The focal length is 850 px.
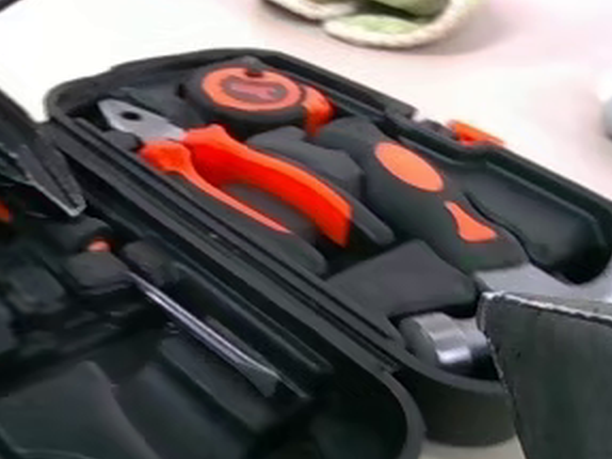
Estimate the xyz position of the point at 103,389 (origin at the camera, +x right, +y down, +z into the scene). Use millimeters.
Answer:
(-55, 43, 219)

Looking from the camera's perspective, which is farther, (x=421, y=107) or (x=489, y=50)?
(x=489, y=50)

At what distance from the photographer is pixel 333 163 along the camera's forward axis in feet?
1.157

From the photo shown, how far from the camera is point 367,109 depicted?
0.412 metres

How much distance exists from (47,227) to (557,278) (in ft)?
0.598

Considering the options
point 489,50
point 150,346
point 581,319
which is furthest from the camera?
point 489,50

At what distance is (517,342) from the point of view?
9.9 centimetres

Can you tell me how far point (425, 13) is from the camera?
59.3cm

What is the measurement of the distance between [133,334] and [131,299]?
17 mm

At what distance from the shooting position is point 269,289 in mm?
262

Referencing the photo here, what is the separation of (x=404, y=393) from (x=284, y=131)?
0.171 metres

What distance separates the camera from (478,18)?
670 millimetres

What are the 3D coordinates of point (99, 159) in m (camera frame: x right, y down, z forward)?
(-0.081, -0.028, 0.324)

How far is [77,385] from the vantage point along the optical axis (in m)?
0.219

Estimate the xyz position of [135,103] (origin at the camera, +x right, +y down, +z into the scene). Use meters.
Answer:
(-0.080, -0.059, 0.392)

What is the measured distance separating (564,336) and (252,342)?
172 mm

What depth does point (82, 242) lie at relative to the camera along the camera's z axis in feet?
0.928

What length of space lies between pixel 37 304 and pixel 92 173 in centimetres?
7.4

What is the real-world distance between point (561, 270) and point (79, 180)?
180mm

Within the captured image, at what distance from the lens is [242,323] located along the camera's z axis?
25.6 cm

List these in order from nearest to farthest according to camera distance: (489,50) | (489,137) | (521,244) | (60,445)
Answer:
1. (60,445)
2. (521,244)
3. (489,137)
4. (489,50)

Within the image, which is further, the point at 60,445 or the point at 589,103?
the point at 589,103

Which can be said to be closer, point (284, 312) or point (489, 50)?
point (284, 312)
